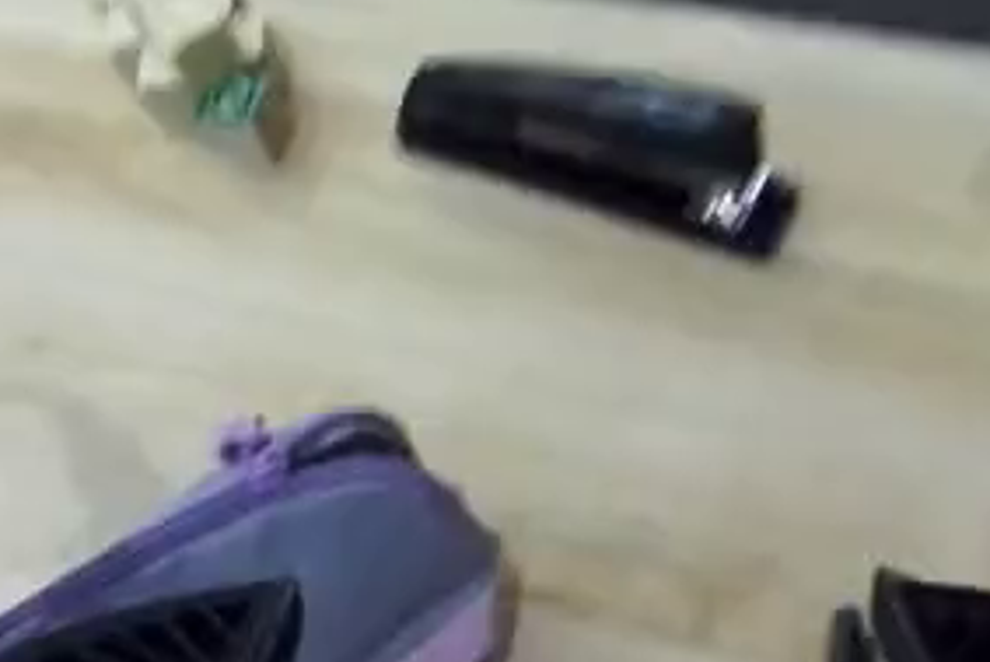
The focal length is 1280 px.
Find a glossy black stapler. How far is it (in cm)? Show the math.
Position in the image: (631, 141)
Edge pixels: (415, 74), (796, 193)
Size in pixels = √((796 - 415)² + (193 - 74)²) = 399 px
True size ≈ 17.4 cm
Depth = focal length × true size / size in pixels = 1280 × 17.4 / 399 = 55.8 cm
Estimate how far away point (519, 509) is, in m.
0.49
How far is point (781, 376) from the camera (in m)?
0.51
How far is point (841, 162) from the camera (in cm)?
55.5
